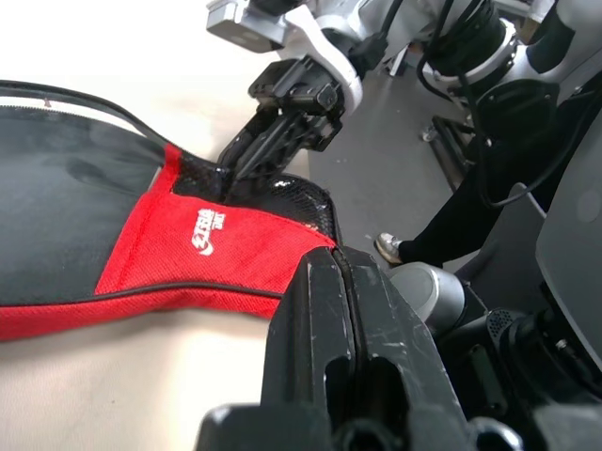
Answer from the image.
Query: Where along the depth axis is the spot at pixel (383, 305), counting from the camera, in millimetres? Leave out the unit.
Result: 69
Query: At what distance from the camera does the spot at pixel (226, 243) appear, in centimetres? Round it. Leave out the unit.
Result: 22
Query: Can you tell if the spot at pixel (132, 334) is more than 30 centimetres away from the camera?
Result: no
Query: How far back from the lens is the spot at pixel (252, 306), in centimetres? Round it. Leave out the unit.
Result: 21
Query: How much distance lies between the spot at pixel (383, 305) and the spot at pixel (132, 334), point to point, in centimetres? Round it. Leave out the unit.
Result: 17
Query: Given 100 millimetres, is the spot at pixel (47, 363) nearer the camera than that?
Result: no
